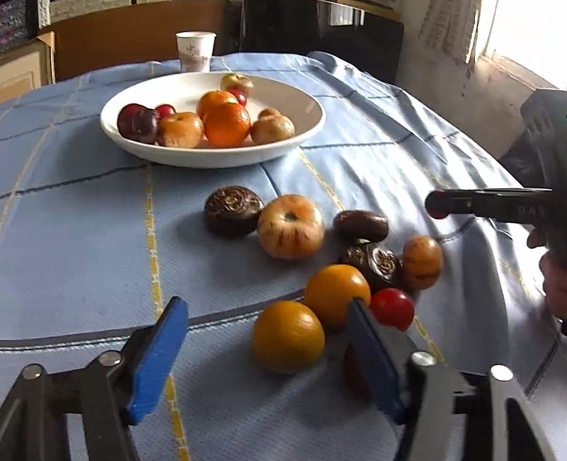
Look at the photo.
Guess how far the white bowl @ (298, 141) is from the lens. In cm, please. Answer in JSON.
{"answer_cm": 24.6}
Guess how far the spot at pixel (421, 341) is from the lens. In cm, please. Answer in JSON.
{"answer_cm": 16.2}
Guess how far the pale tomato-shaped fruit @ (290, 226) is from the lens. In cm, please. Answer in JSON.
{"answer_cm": 18.1}
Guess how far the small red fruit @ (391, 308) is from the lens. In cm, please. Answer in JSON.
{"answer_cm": 14.9}
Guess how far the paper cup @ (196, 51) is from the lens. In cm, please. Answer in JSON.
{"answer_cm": 42.4}
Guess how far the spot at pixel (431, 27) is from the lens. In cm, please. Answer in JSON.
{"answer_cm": 115.2}
